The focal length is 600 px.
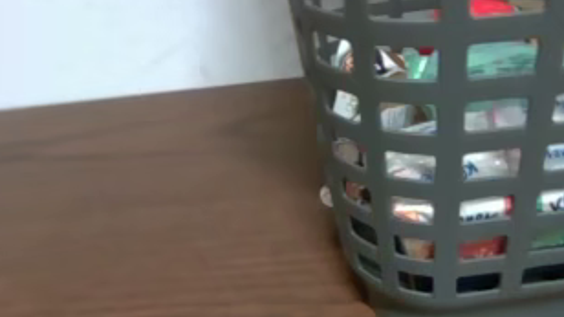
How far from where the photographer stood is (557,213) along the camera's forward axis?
24.2cm

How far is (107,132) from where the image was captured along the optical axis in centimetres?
55.8

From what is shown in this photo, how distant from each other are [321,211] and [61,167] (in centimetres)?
23.4

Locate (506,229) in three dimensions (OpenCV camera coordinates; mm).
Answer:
(95, 30, 246)

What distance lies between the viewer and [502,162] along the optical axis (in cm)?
23.2

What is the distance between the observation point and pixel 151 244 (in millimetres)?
406

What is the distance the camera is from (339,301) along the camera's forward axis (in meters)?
0.339

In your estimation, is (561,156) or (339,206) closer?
(561,156)

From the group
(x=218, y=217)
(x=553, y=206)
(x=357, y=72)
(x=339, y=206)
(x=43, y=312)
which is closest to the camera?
(x=357, y=72)

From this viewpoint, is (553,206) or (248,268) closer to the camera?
(553,206)

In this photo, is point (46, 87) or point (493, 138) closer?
point (493, 138)

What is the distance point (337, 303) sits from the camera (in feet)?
1.109

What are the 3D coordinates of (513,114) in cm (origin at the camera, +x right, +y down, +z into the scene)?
(8.7, -1.7, 21.9)

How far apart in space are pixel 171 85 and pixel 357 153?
1.328 ft

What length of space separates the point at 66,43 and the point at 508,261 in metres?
0.488

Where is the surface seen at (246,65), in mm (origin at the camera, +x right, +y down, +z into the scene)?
(-36, -96, 617)

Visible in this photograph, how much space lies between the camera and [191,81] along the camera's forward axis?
624 mm

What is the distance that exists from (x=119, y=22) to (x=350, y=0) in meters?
0.437

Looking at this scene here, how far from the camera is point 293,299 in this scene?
0.345m

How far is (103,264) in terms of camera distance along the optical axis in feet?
1.287

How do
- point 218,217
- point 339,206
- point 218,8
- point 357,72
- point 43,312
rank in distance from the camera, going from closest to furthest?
1. point 357,72
2. point 339,206
3. point 43,312
4. point 218,217
5. point 218,8

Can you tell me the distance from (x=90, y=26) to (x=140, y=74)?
0.065m

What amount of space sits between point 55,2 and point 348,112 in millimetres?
434
